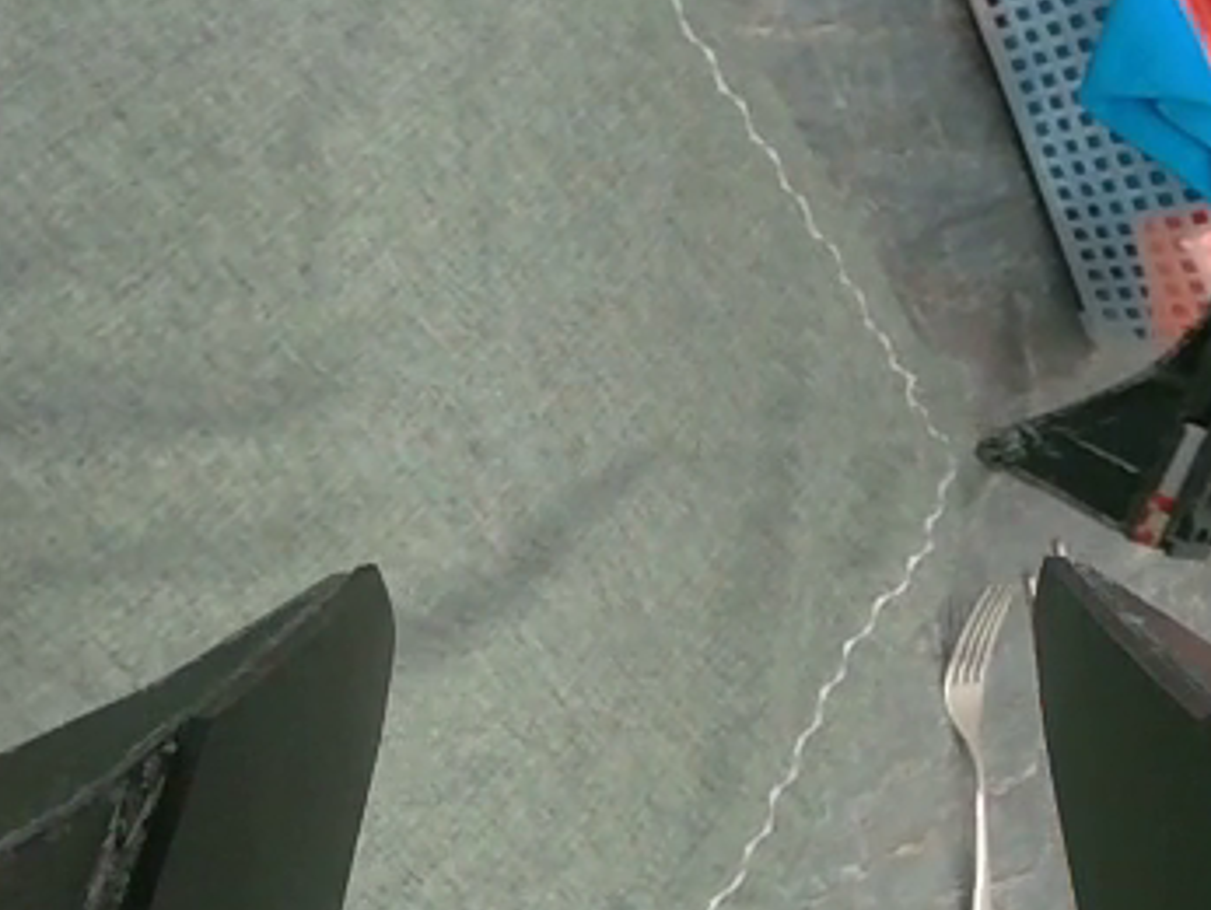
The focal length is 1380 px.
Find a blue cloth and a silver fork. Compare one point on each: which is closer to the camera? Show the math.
Blue cloth: at (1149, 89), depth ≈ 53.0 cm
Silver fork: at (978, 638), depth ≈ 58.4 cm
Depths: 53.0 < 58.4
Closer to the camera: blue cloth
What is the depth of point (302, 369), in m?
0.382
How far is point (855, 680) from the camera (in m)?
0.529
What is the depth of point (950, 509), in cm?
58.3
